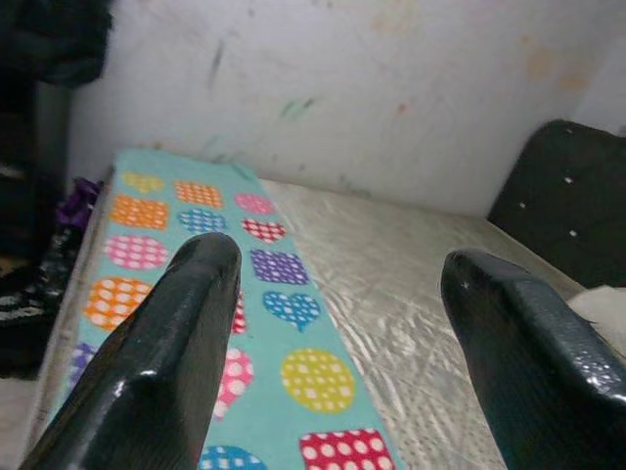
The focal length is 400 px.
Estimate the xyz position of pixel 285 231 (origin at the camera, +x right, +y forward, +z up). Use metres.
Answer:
(-0.084, 1.116, 0.005)

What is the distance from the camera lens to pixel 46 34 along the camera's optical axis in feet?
2.656

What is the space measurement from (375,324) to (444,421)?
0.243 m

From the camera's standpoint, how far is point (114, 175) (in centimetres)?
106.0

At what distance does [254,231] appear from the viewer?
105.3 centimetres

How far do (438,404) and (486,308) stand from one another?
0.709 meters

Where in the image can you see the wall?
(341, 89)

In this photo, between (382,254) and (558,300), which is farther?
(382,254)

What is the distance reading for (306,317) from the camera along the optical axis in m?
0.800

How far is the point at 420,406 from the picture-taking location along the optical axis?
68.1 cm

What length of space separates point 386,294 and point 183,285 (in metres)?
0.952

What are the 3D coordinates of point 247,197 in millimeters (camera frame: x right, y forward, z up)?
(-208, 1232, 112)

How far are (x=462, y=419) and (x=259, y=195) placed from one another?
0.861 m

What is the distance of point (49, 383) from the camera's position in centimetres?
52.2

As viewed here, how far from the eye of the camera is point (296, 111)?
142.0cm

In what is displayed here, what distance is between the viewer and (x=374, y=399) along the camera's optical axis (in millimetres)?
663

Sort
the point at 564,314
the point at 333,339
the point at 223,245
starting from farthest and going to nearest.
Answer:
the point at 333,339 > the point at 223,245 > the point at 564,314

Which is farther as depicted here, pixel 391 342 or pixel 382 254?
pixel 382 254
